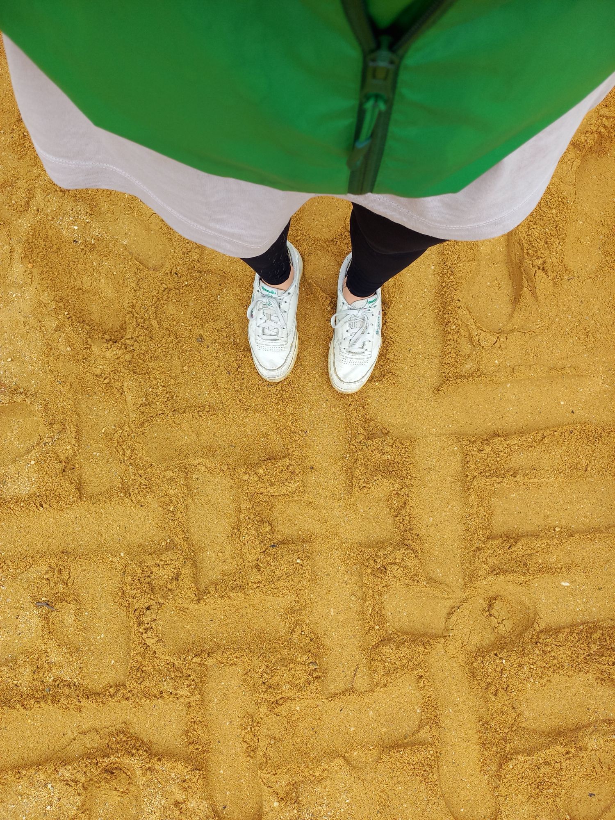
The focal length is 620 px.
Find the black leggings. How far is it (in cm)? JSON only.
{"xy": [366, 248], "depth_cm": 89.4}
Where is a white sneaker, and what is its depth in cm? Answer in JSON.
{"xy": [274, 324], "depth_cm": 113.0}
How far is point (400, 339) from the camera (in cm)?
120.5
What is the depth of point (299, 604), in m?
1.13
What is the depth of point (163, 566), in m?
1.13
